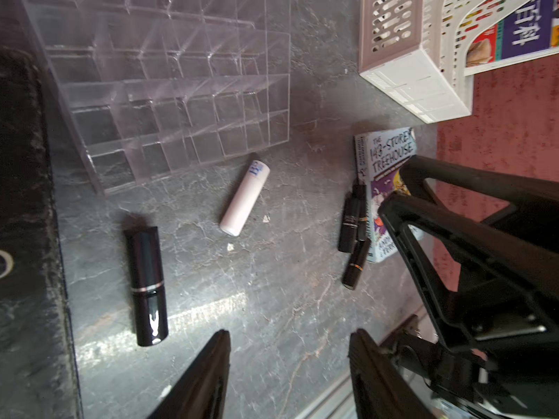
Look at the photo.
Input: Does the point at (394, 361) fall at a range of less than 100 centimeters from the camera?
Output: Yes
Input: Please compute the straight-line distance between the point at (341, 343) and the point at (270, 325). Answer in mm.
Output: 158 millimeters
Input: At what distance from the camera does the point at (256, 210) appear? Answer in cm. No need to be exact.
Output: 24 centimeters
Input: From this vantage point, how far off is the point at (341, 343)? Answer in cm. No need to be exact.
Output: 36 centimeters
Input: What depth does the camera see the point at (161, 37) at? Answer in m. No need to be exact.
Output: 0.18 meters
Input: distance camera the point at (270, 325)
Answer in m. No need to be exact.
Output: 0.26 meters
